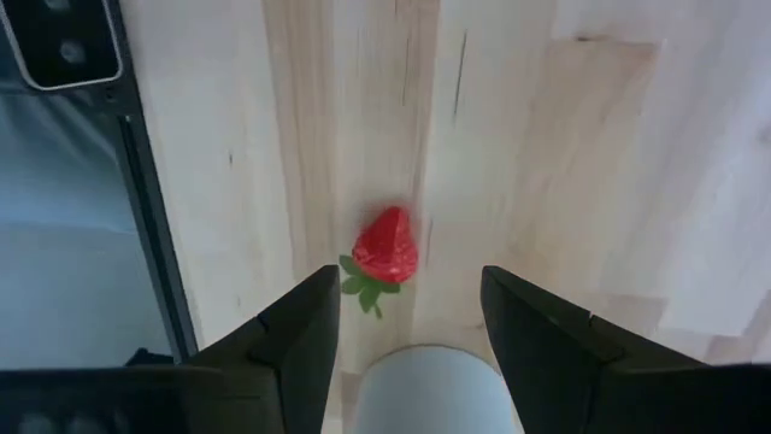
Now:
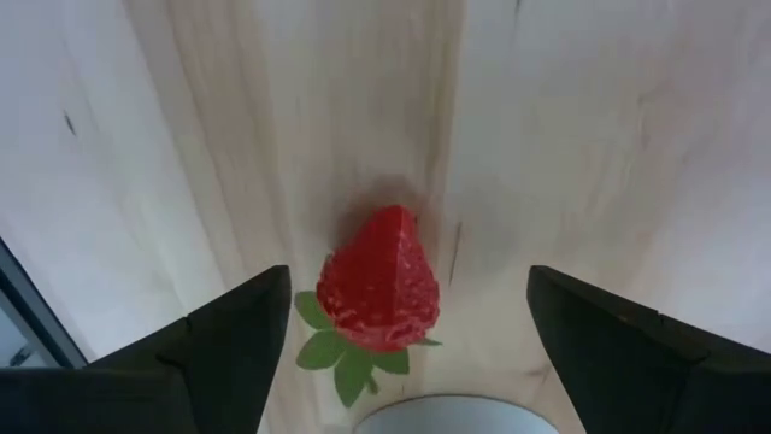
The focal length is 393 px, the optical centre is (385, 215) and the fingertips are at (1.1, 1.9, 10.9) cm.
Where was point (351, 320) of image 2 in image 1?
[370, 261]
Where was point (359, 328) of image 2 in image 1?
[374, 265]
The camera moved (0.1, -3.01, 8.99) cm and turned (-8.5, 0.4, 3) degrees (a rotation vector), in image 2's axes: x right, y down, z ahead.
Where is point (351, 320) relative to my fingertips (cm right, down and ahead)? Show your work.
Same point in image 1: (370, 261)
Lens distortion: small
With the camera's turn undone = (370, 261) rotated by (8.5, -0.4, -3) degrees = (368, 203)
Parallax in y = 203 - 320 = -117 px
Pixels from centre = 203 - 215 = -12 px
Depth = (focal length * move down - pixels from centre * move ahead) / parallax = (393 * (-3.01) - (-12) * 8.99) / (-117) = (-1182.93 - (-107.88)) / (-117) = -1075.05 / (-117) = 9.2 cm
Right of the camera = (x - centre x) * depth / focal length = (351 - 385) * 9.2 / 393 = -0.8 cm
Down from the camera = (y - centre y) * depth / focal length = (320 - 215) * 9.2 / 393 = 2.5 cm
From the fingertips = (right, down, depth) - fingertips = (-0.8, 2.5, 9.2) - (1.1, 1.9, 10.9) = (-1.9, 0.6, -1.7) cm
Between the fingers? yes
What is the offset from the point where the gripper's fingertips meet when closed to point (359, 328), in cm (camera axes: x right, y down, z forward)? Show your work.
Same point in image 1: (374, 265)
Lens distortion: small
With the camera's turn undone = (374, 265) rotated by (8.5, -0.4, -3) degrees = (372, 207)
Parallax in y = 207 - 328 = -121 px
Pixels from centre = 207 - 215 = -8 px
Depth = (focal length * move down - pixels from centre * move ahead) / parallax = (393 * (-3.01) - (-8) * 8.99) / (-121) = (-1182.93 - (-71.92)) / (-121) = -1111.01 / (-121) = 9.2 cm
Right of the camera = (x - centre x) * depth / focal length = (359 - 385) * 9.2 / 393 = -0.6 cm
Down from the camera = (y - centre y) * depth / focal length = (328 - 215) * 9.2 / 393 = 2.6 cm
From the fingertips = (right, down, depth) - fingertips = (-0.6, 2.6, 9.2) - (1.1, 1.9, 10.9) = (-1.7, 0.7, -1.7) cm
Between the fingers? yes
